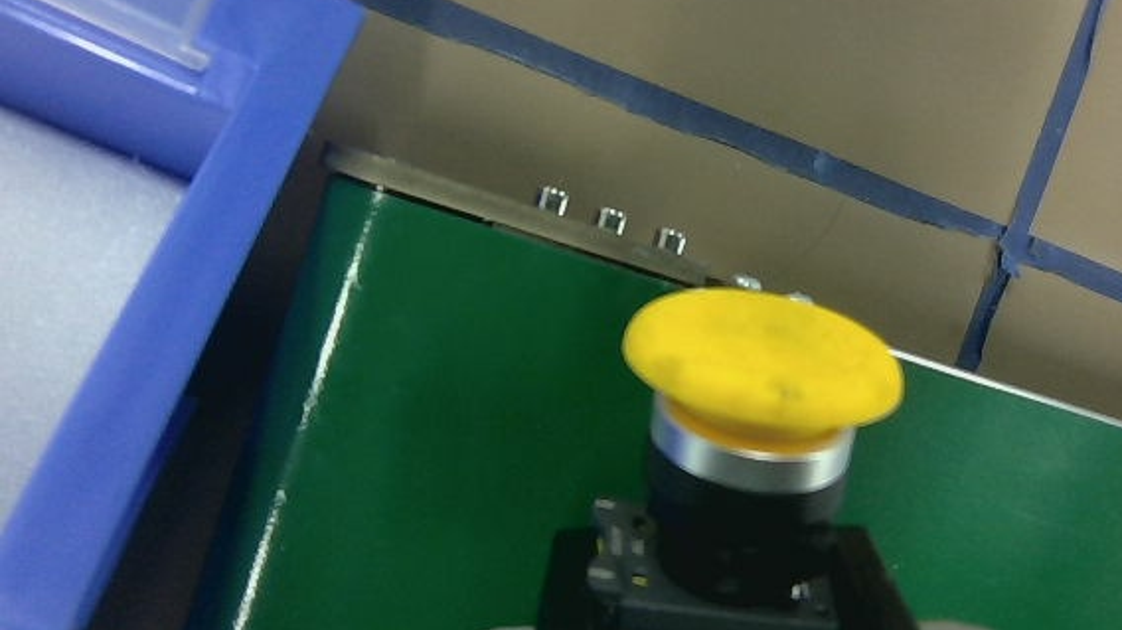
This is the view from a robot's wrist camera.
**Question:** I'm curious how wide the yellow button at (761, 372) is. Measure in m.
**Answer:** 0.044

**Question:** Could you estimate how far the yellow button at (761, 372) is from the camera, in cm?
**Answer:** 13.9

